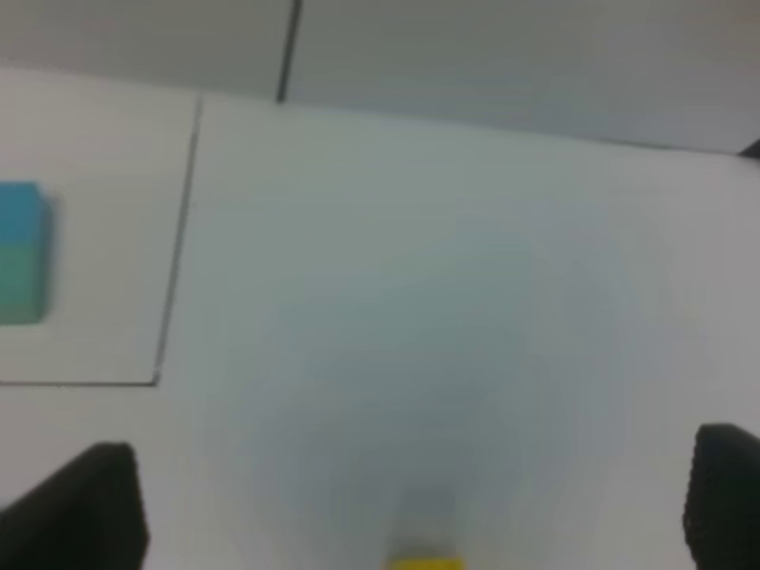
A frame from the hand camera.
The sky blue block at 21,204 lies ahead of the gripper tips, along the gripper axis, by 0.339 metres.
Laterally, the teal-green block at 19,260 lies away from the gripper tips by 0.211 metres to the left.
The teal-green block at 19,260 lies ahead of the gripper tips, along the gripper axis, by 0.318 metres.
Measured left/right from the fingertips, the sky blue block at 21,204 sits 0.213 metres to the left.
